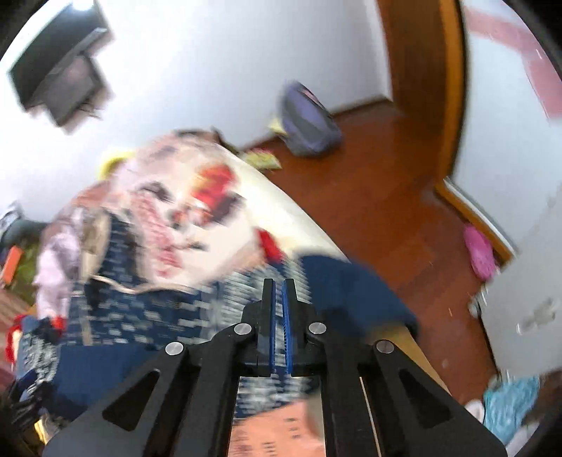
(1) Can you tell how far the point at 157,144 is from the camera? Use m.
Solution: That's 0.565 m.
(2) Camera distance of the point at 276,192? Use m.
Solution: Roughly 0.428 m.
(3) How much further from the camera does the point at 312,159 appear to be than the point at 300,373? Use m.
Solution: Approximately 1.141 m.
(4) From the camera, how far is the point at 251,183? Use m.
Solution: Depth: 0.427 m.
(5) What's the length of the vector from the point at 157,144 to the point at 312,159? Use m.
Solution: That's roughly 0.881 m.
